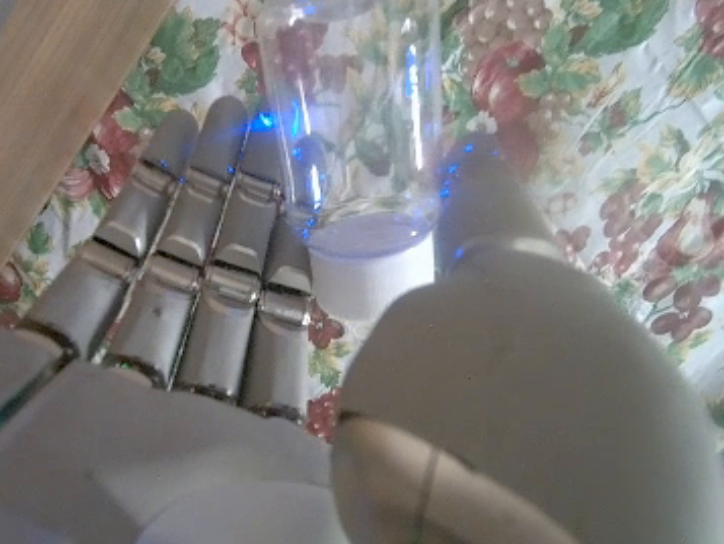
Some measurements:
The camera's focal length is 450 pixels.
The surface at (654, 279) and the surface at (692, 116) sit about 16.1 cm from each other.
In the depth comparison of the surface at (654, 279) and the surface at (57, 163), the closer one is the surface at (57, 163).
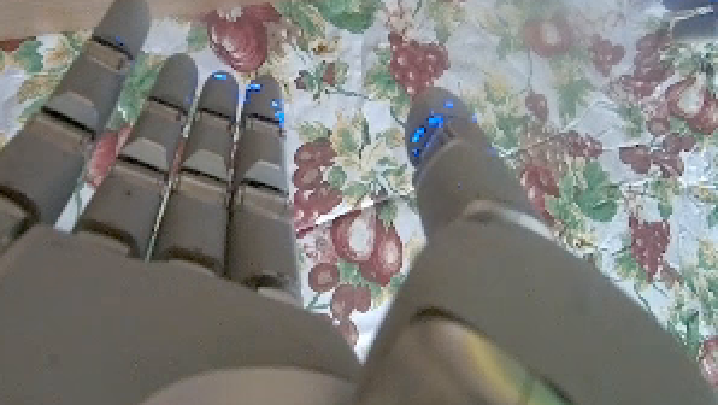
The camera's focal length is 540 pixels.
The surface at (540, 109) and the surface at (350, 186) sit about 30.9 cm from each other.
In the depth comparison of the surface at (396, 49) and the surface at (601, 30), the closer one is the surface at (396, 49).
